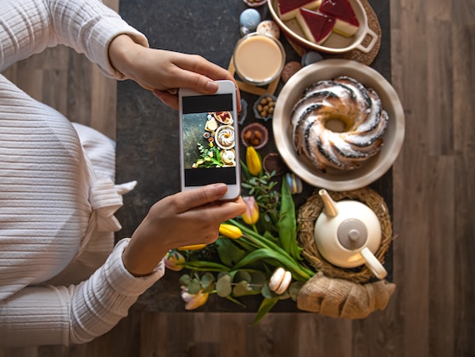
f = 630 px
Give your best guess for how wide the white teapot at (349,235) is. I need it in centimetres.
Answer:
About 14.3 centimetres.
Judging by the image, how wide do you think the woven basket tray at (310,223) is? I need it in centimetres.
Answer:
About 21.2 centimetres.
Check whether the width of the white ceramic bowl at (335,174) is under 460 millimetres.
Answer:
Yes.
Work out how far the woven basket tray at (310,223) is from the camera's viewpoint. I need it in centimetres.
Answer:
About 141.3 centimetres.
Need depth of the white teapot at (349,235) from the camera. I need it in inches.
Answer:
About 51.7 inches.
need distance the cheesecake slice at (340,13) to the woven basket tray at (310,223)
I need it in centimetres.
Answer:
About 47.7 centimetres.
